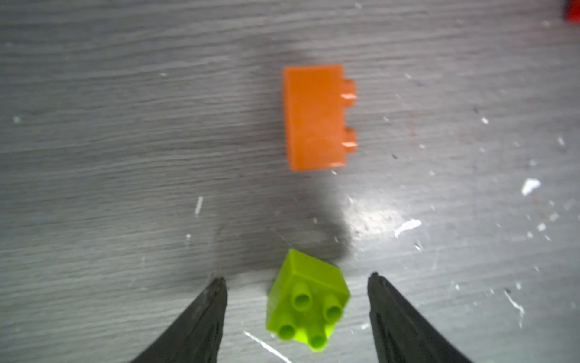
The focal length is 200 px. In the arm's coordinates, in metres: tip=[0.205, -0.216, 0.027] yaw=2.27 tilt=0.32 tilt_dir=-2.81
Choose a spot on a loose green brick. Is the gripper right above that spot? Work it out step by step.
Loose green brick: pixel (306, 302)
Where the gripper would land: (295, 290)
Error right in the image ≈ 0.003 m
Error up in the image ≈ 0.007 m, ignoring height (the point only appears below the landing spot because of the viewpoint)
Image right, in the arm's axes = (cos(yaw), sin(yaw)) = (cos(2.27), sin(2.27)) = (-0.644, 0.765)
Image up, in the arm's axes = (-sin(yaw), cos(yaw)) = (-0.765, -0.644)
Move = error right × image right + error up × image up = 0.003 × (-0.644, 0.765) + 0.007 × (-0.765, -0.644) = (-0.007, -0.002) m
New position = tip + move = (0.205, -0.216) + (-0.007, -0.002) = (0.198, -0.218) m
Length of the move = √((-0.007)² + (-0.002)²) = 0.007 m
Lined up (within 0.02 m)? 0.007 < 0.02, so yes
